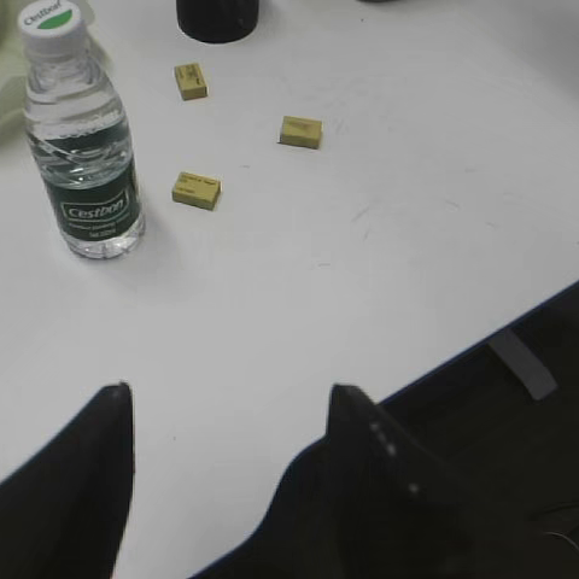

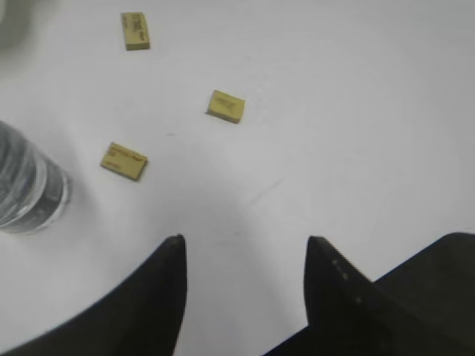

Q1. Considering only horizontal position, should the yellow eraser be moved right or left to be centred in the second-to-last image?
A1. right

